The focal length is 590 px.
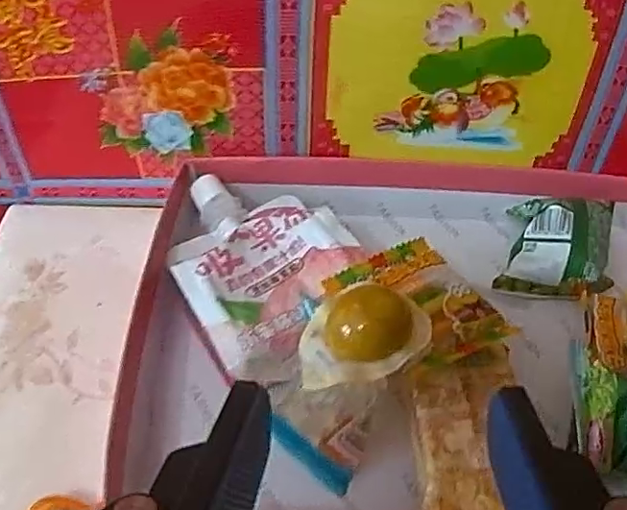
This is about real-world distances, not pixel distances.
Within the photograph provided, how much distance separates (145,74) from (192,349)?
11.8 cm

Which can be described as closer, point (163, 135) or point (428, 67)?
point (428, 67)

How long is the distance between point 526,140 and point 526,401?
18.5cm

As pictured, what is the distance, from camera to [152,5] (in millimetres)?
215

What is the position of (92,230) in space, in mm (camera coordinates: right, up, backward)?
(-112, 12, -283)

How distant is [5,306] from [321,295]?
5.93 inches

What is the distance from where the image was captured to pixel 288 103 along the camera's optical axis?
252 mm

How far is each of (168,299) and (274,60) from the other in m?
0.109

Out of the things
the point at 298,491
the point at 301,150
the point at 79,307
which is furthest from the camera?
the point at 301,150

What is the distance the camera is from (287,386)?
196 mm

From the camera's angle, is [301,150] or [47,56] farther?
[301,150]

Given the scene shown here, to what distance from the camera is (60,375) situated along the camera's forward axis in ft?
0.750

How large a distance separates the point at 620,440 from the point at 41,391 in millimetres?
228

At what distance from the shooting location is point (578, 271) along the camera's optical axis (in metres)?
0.240

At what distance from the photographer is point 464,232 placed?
284mm

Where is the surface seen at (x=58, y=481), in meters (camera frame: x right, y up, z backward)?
(-0.099, -0.085, -0.197)

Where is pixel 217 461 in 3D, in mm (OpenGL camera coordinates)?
(-16, -34, -93)

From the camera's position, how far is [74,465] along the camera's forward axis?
0.203 metres

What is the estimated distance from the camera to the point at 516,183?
27.7 centimetres

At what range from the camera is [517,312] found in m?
0.253

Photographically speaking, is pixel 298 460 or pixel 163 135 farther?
pixel 163 135

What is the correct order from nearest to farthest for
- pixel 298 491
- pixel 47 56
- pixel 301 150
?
pixel 298 491 → pixel 47 56 → pixel 301 150

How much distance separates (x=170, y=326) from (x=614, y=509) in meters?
0.199
